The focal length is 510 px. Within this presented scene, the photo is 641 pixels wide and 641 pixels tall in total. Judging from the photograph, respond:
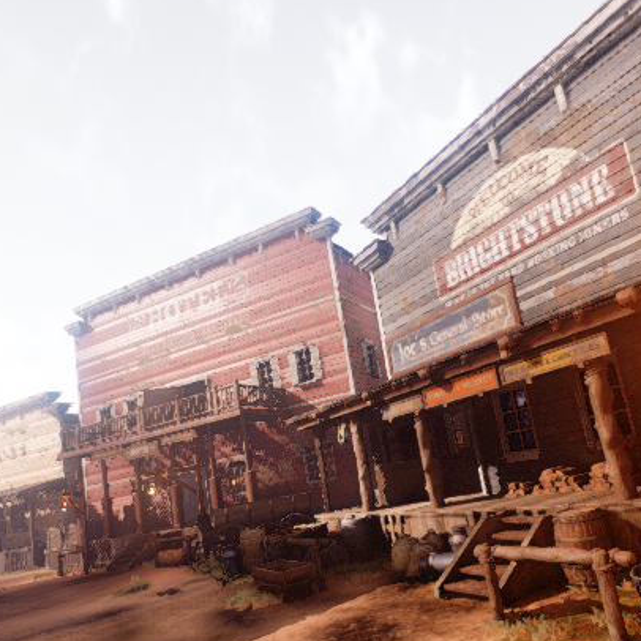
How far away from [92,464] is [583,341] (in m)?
25.8

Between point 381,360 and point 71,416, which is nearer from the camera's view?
point 381,360

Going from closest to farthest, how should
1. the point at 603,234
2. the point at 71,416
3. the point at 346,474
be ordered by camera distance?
the point at 603,234 → the point at 346,474 → the point at 71,416

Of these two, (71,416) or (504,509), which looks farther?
(71,416)

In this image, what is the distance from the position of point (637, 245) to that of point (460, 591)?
630cm

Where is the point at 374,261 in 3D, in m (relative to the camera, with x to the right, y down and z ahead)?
(1.62, -1.61, 14.59)

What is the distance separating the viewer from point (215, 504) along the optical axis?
1836 centimetres

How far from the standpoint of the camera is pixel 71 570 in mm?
19959

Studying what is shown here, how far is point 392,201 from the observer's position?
44.9ft

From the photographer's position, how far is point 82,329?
93.3ft

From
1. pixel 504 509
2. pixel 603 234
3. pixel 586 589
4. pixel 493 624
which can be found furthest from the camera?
pixel 603 234

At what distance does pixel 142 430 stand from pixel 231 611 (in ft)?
42.7

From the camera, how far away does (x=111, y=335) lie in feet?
89.4

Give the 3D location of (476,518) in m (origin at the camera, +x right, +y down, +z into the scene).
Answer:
(2.94, 3.74, 8.89)

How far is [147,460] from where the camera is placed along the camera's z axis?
962 inches

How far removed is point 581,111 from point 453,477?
28.1 feet

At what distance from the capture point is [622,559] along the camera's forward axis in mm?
4189

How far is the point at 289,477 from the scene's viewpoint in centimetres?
2014

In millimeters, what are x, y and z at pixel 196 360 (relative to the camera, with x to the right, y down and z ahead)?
(-5589, 1985, 23918)

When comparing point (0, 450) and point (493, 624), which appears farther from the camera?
point (0, 450)

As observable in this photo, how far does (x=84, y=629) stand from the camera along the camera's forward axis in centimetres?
937

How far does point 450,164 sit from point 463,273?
2518 mm

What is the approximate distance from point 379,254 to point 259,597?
9.18m
